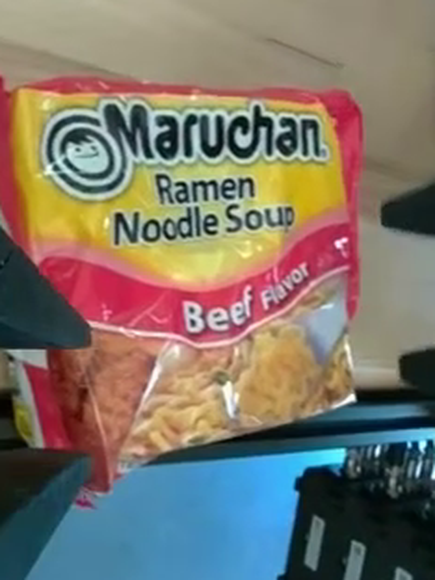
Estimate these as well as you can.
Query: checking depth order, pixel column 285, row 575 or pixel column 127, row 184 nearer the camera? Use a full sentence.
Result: Weighing pixel column 285, row 575 against pixel column 127, row 184 for camera distance, the nearer is pixel column 127, row 184.
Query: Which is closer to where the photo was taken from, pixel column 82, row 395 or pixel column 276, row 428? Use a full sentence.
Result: Comparing pixel column 82, row 395 and pixel column 276, row 428, the smaller distance from the camera belongs to pixel column 82, row 395.
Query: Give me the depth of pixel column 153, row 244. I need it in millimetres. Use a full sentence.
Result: Pixel column 153, row 244 has a depth from the camera of 172 mm.
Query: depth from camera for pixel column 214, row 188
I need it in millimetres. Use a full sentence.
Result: Pixel column 214, row 188 appears at a camera distance of 183 mm.
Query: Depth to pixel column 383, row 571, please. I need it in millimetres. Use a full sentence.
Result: The camera depth at pixel column 383, row 571 is 441 mm.
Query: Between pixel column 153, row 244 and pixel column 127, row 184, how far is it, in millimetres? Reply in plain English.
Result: Straight-line distance, pixel column 127, row 184 to pixel column 153, row 244: 18 mm.
